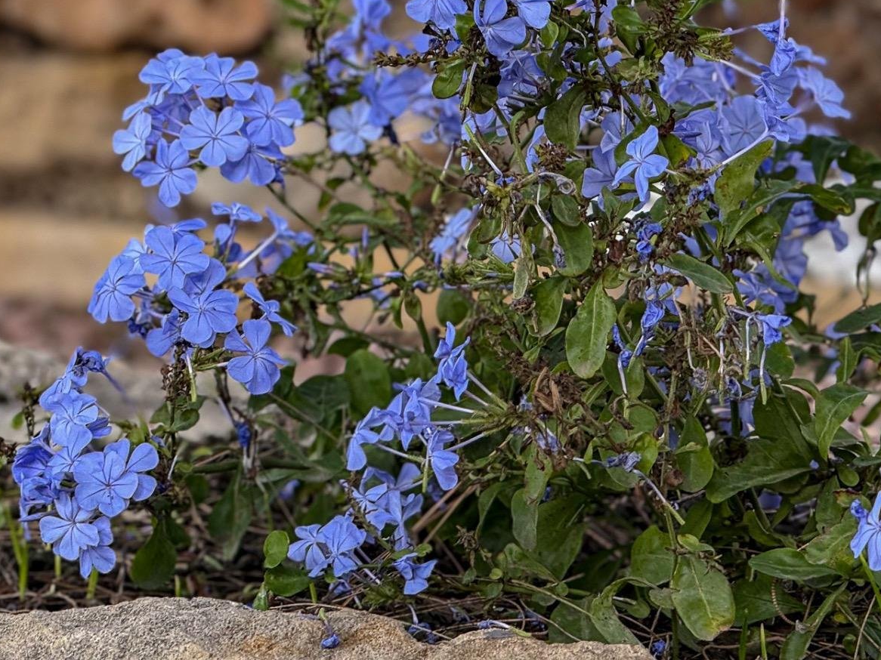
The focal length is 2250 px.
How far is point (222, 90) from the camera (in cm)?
107.3
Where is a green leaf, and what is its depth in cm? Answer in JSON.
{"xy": [755, 469], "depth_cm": 103.7}
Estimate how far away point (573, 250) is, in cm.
98.2
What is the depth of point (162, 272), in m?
1.026
